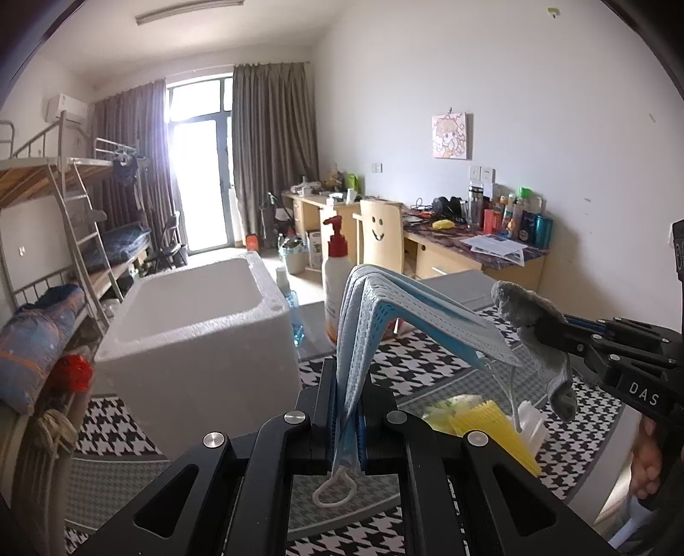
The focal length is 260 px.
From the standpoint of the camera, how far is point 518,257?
789mm

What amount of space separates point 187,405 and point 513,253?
3.368ft

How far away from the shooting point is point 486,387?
30.8 cm

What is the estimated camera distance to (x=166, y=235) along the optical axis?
96.83 inches

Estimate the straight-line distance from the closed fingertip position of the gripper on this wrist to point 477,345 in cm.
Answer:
7.0

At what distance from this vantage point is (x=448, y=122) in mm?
1250

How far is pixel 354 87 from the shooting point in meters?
2.026

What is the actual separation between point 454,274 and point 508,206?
730mm

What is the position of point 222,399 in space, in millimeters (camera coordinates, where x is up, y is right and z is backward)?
(-85, -103, -193)

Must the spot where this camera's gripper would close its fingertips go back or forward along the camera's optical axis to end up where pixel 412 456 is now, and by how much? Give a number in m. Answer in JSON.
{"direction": "back", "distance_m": 0.076}

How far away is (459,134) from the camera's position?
121.3 cm

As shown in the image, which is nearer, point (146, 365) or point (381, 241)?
point (146, 365)

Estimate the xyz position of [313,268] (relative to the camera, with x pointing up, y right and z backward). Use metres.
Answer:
(0.297, -0.309, -2.636)

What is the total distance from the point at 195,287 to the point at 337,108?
10.104ft

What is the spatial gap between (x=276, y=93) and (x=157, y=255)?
8.612 feet

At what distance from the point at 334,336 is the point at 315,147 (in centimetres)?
365.4

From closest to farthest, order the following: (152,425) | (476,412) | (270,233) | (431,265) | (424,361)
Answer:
(152,425) → (476,412) → (424,361) → (431,265) → (270,233)

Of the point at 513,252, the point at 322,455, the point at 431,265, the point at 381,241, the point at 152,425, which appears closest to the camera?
the point at 322,455

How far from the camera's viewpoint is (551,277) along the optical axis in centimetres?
96.6

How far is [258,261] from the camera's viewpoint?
294 millimetres

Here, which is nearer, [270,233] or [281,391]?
[281,391]

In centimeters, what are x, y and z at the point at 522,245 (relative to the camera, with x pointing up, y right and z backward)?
(22.9, 76.8, -93.2)

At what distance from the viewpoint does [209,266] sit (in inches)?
11.54

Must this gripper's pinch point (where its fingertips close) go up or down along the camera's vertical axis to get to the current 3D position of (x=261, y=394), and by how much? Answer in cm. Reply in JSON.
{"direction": "down", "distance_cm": 4.9}

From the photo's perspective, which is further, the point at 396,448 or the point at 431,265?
the point at 431,265

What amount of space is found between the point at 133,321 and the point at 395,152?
209.5cm

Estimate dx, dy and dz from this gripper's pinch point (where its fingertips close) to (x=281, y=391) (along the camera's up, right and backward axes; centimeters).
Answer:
(-4.8, -5.6, -8.9)
